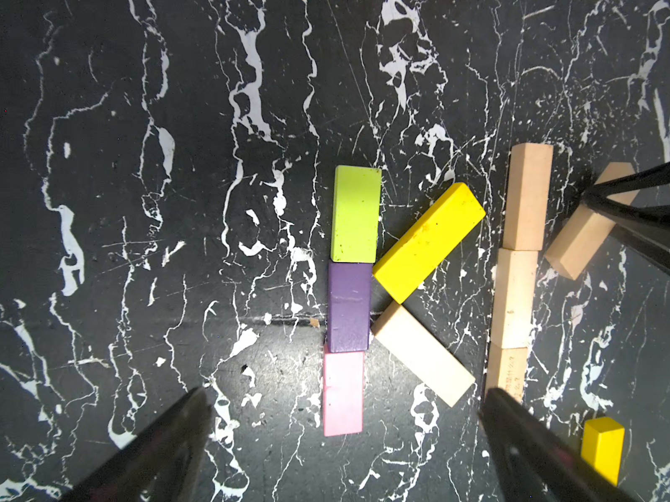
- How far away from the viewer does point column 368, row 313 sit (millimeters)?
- The depth is 199 millimeters.
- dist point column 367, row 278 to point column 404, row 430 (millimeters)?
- Close to 133 millimeters.
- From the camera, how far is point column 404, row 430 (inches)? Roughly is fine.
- Point column 404, row 430 sits about 9 inches away.
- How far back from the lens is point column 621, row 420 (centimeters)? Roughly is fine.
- Point column 621, row 420 sits about 27 centimeters away.
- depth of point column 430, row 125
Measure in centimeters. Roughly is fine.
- Its depth is about 20 centimeters.
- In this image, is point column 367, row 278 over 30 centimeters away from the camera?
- nope
